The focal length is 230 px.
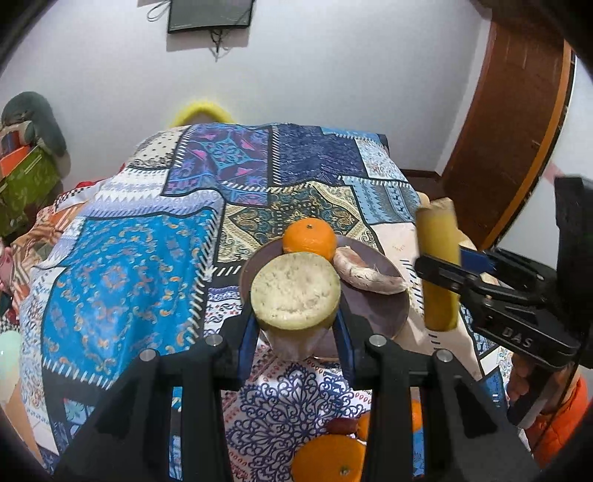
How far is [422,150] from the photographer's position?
1.701m

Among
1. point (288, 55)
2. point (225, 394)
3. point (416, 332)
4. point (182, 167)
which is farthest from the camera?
point (288, 55)

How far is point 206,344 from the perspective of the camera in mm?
72

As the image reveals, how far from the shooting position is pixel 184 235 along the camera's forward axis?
28.7cm

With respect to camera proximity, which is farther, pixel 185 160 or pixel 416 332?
pixel 185 160

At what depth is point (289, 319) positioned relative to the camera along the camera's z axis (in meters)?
0.092

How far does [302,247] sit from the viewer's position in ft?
0.854

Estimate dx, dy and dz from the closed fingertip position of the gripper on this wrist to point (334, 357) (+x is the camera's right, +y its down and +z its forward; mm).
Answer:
(33, 67, 45)

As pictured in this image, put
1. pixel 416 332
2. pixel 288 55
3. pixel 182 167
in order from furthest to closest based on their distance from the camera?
pixel 288 55, pixel 182 167, pixel 416 332

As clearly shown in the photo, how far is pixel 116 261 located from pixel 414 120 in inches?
75.78

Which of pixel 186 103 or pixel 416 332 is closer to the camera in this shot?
pixel 416 332

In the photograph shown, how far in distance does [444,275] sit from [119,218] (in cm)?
40.8

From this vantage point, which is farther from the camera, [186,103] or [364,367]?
[186,103]

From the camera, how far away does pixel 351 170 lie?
1.535ft

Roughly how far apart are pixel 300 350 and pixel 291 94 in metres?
1.308

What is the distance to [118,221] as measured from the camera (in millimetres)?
269

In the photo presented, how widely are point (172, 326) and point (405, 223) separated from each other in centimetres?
38.6

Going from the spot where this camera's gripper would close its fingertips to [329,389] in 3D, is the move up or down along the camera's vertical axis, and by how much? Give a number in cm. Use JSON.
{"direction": "down", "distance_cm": 10.9}

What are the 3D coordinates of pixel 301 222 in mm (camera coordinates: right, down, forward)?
(6, -20, 278)

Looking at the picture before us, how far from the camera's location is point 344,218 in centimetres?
36.7

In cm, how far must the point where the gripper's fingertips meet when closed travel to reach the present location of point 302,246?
13.3

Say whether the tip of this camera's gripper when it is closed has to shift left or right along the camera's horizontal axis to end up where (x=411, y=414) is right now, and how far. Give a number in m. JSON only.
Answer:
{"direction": "right", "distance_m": 0.031}

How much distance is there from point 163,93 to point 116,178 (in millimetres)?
891

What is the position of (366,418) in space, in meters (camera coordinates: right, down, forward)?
(0.061, 0.158, 0.148)

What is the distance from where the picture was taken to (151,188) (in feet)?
1.061

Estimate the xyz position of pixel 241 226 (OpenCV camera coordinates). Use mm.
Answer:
(-82, -19, 331)

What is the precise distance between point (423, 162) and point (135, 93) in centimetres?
227.1
